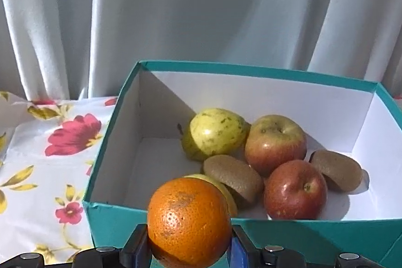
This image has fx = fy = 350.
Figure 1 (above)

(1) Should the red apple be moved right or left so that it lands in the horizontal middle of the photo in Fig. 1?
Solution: Left.
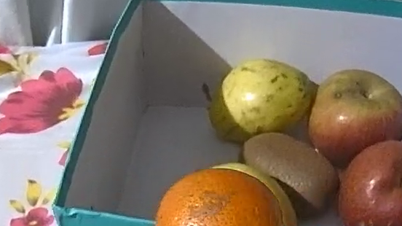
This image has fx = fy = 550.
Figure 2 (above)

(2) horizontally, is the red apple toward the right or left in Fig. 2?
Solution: Right.
